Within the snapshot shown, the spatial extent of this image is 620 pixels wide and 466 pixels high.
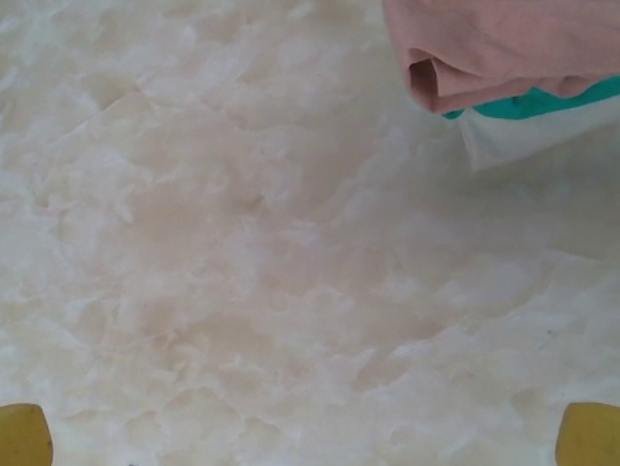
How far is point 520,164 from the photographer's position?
260 mm

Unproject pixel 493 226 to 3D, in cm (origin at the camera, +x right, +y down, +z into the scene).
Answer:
(8.8, -0.3, 25.4)

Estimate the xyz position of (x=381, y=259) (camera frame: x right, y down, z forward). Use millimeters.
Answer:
(36, 13, 265)

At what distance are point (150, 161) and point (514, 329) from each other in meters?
0.23

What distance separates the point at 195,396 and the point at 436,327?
128 mm

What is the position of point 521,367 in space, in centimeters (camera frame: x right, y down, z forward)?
(9.2, 5.9, 23.2)

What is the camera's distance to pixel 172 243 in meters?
0.31

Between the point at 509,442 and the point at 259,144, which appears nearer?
the point at 509,442

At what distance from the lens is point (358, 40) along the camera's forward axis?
1.021 ft

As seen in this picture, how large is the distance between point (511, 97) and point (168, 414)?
0.23 metres

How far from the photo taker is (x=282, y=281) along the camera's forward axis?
0.911 feet

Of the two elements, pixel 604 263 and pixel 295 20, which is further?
pixel 295 20

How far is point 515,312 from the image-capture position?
0.785 feet

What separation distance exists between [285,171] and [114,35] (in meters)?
0.18

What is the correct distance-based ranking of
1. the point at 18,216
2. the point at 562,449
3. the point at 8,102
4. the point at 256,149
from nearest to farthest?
1. the point at 562,449
2. the point at 256,149
3. the point at 18,216
4. the point at 8,102

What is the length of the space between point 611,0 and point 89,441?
0.31 metres

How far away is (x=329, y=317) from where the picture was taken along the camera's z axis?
0.26 m

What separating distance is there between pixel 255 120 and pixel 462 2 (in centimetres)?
15.0

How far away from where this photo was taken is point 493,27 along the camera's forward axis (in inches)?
7.66

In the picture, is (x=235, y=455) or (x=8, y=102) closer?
(x=235, y=455)

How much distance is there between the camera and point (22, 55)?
0.40m

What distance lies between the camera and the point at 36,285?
326 mm

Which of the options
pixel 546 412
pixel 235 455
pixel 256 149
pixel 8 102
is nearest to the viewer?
pixel 546 412
